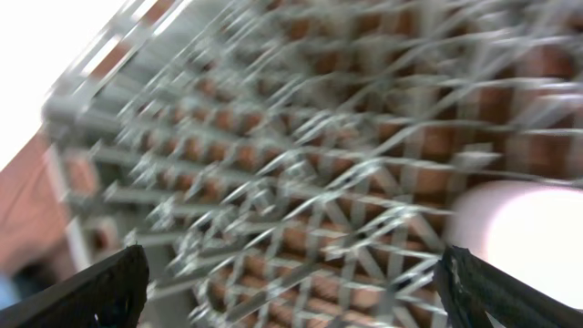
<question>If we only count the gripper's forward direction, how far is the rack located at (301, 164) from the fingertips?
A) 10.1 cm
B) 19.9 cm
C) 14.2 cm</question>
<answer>B)</answer>
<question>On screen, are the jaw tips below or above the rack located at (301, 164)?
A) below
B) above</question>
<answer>A)</answer>
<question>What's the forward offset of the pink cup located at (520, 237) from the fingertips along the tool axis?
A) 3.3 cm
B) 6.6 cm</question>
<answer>B)</answer>
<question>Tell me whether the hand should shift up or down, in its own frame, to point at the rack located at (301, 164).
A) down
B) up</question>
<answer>A)</answer>
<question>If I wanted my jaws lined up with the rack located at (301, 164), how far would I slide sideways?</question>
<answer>right: 1.1 cm</answer>
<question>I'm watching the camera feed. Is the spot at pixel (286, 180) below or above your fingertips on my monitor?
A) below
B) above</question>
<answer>B)</answer>
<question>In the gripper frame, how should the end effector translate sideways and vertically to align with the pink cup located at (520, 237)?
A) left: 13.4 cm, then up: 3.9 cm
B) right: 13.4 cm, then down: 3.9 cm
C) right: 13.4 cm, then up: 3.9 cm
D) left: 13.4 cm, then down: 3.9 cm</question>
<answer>B)</answer>
